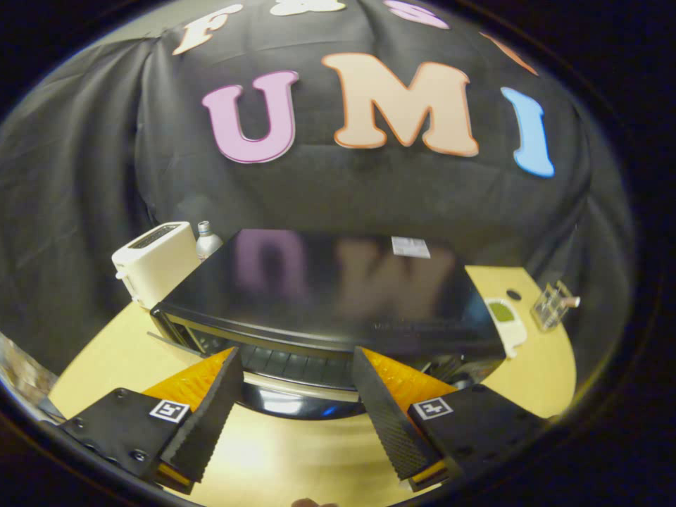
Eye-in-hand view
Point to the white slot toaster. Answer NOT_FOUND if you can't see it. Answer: (156, 260)
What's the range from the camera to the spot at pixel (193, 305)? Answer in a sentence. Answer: The depth is 17.9 centimeters.
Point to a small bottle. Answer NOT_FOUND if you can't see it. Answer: (207, 239)
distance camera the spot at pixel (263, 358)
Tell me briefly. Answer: 29.4 centimeters, roughly.
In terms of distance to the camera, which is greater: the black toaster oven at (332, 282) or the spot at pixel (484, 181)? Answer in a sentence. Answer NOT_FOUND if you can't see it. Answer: The spot at pixel (484, 181) lies farther out.
